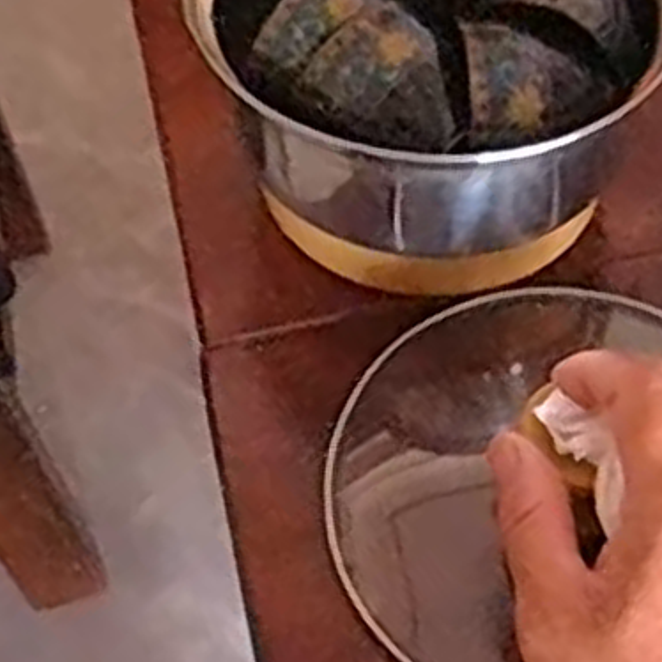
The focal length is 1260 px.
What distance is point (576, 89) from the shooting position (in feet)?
1.272

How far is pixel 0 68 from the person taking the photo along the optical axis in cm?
152.7

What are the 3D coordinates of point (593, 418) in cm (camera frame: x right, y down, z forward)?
(7.7, 2.6, 36.3)

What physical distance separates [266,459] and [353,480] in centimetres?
6.4

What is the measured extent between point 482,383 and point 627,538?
139mm

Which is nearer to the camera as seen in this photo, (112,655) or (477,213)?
(477,213)

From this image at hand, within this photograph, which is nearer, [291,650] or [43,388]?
[291,650]

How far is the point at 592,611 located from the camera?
0.325 metres

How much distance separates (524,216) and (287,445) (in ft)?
0.359

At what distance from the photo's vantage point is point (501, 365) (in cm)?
45.4

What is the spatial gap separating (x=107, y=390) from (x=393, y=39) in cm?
87.7

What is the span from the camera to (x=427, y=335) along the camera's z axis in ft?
1.478

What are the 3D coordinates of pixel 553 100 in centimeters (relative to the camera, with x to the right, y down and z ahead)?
(6.9, -7.2, 38.4)

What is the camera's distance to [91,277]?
1318mm

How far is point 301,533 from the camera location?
16.07 inches

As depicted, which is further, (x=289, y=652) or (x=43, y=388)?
(x=43, y=388)

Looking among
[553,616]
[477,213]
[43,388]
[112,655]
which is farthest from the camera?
[43,388]

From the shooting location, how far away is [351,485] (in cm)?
47.7

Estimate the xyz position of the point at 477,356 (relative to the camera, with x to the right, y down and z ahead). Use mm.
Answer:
(53, 9, 453)

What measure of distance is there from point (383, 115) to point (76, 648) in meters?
0.811

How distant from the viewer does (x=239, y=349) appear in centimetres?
44.3

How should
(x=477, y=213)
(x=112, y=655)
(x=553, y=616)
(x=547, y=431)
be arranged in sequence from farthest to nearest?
1. (x=112, y=655)
2. (x=477, y=213)
3. (x=547, y=431)
4. (x=553, y=616)

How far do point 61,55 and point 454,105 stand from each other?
47.81 inches
